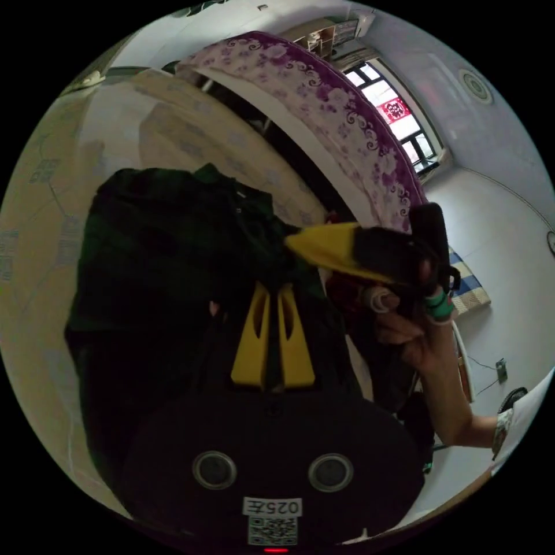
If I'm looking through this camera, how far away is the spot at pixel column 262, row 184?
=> approx. 60.0 centimeters
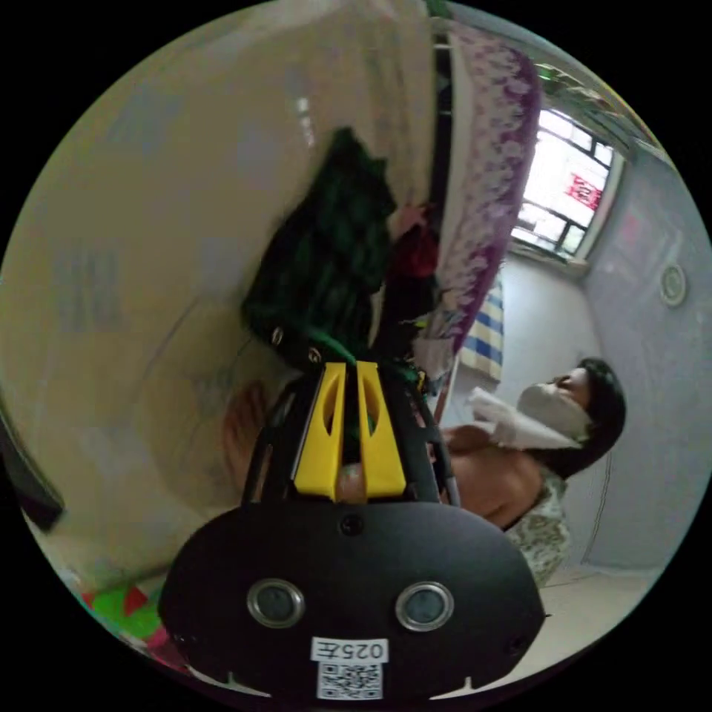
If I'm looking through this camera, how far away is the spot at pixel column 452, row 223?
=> approx. 106.1 centimeters
